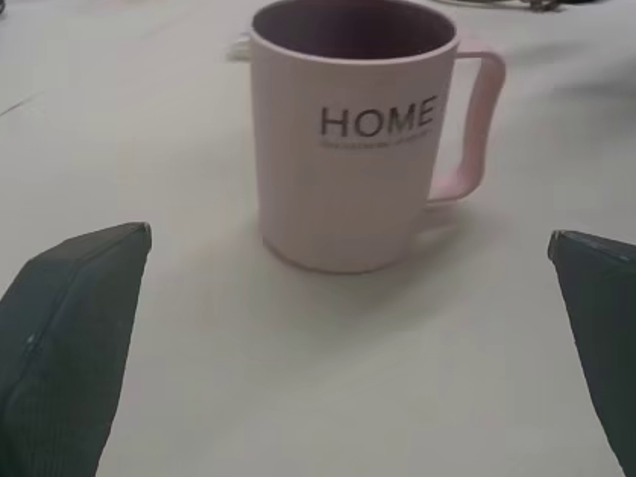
Estimate the camera's range to the point at (415, 298). 240 millimeters
Tell me how far it is between the point at (443, 465) and the point at (447, 354). 44 millimeters
For this photo, is the point at (399, 274) or the point at (378, 90) closer to the camera? the point at (378, 90)
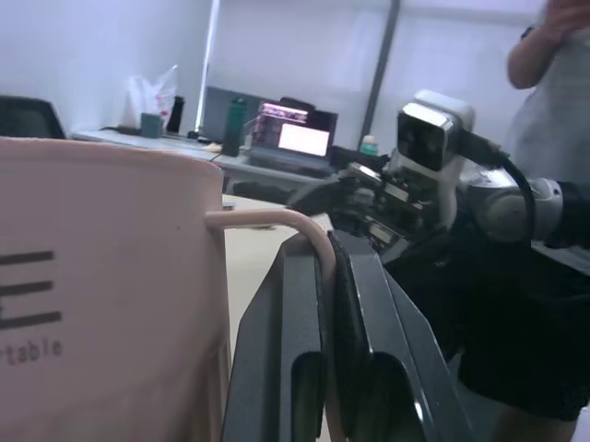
Estimate the camera's range to the point at (574, 215). 328 millimeters
Tell me how far it is between the point at (93, 220) and the point at (338, 213). 223 millimeters
For this photo, is the point at (379, 306) or the point at (380, 170) closer to the camera? the point at (379, 306)
